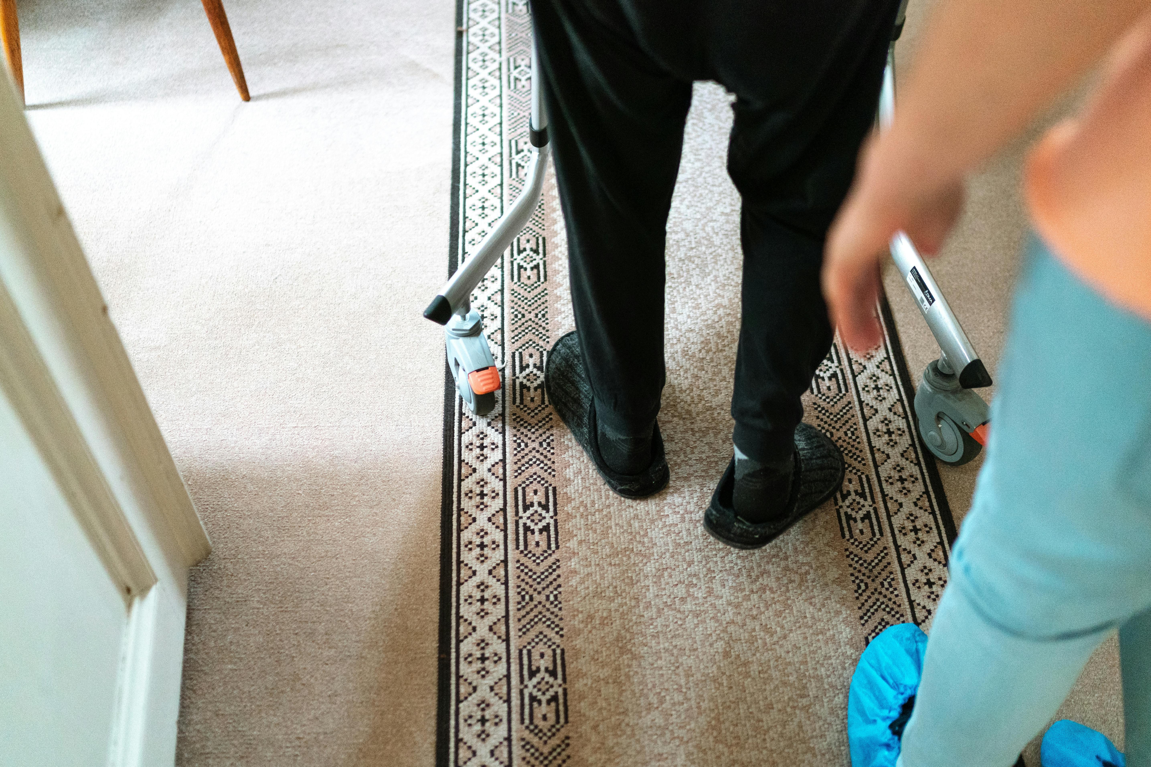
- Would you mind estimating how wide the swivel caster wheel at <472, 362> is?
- Something like 0.05 m.
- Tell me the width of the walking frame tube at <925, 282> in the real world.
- Somewhere near 0.03 m.
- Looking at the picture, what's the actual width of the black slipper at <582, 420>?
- Somewhere near 0.11 m.
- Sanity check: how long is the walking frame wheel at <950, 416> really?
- Best guess, 0.13 m.
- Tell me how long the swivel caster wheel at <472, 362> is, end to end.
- 0.13 m, roughly.
